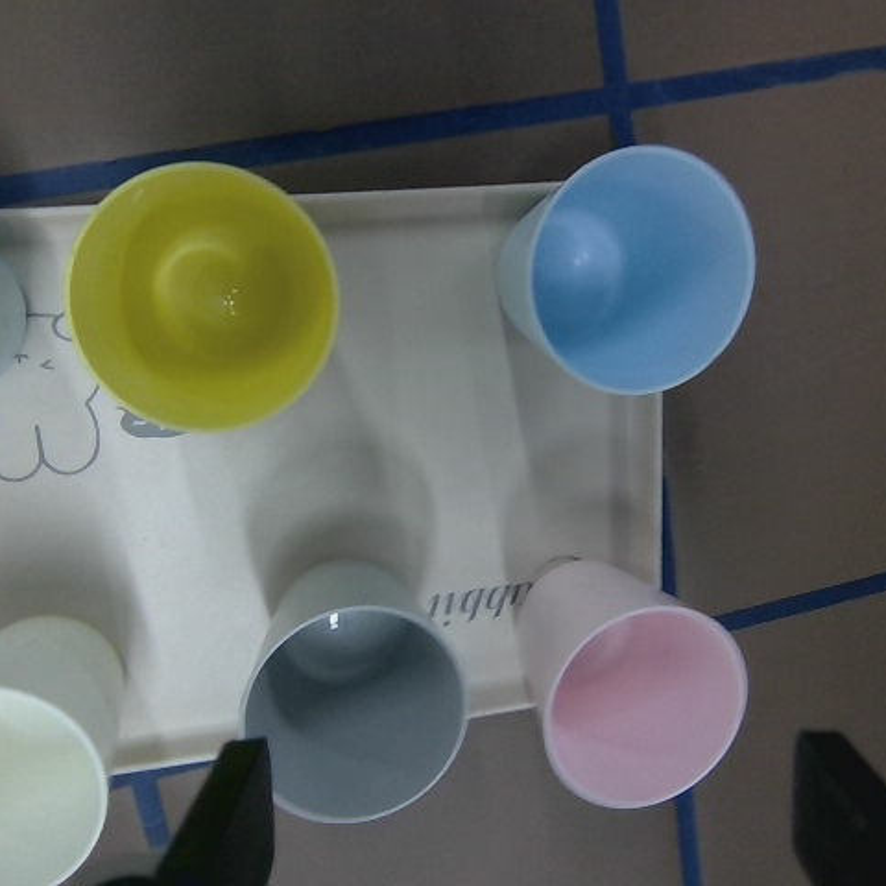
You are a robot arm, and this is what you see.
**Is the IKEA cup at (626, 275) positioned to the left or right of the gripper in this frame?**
It's right for the IKEA cup at (626, 275).

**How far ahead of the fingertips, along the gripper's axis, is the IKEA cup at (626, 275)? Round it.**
8 in along the approach axis.

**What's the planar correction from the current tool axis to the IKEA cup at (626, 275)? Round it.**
Go 2 in right and 4 in up.

